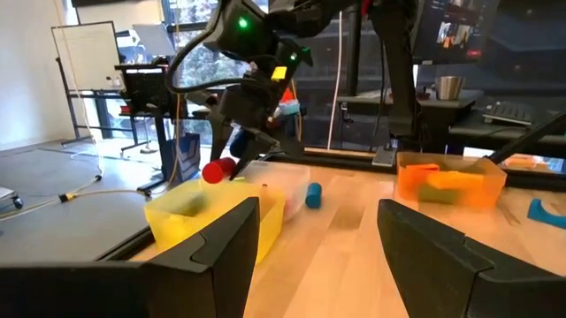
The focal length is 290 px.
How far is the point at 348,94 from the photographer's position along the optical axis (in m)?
1.183

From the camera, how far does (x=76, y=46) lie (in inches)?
139.77

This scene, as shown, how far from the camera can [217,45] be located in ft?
1.139

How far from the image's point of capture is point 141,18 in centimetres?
378.6

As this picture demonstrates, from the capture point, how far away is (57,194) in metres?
2.761

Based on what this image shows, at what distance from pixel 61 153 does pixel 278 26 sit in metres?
4.933

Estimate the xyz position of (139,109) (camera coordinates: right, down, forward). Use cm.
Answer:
(-124.1, -44.2, 241.7)

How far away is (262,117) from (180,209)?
24.7cm

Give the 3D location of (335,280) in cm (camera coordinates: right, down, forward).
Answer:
(6.3, 14.8, 35.6)

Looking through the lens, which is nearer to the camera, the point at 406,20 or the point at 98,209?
the point at 406,20

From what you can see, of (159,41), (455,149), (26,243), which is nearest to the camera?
(455,149)

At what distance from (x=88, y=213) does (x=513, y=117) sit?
288.6 centimetres

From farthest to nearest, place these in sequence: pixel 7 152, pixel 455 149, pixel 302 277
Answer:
1. pixel 7 152
2. pixel 455 149
3. pixel 302 277

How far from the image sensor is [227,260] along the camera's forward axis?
6.9 cm

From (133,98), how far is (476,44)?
243.1 centimetres

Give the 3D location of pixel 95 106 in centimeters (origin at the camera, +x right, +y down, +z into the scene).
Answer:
(-287.6, -84.3, 430.3)

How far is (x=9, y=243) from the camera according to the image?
1.987 m

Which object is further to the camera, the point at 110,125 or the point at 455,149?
the point at 110,125

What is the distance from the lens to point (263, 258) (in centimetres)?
40.0

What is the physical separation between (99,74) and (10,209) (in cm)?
188.4

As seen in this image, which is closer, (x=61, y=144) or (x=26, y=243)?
(x=26, y=243)

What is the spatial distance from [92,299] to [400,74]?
25.91 inches

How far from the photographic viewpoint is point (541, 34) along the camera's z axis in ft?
9.400
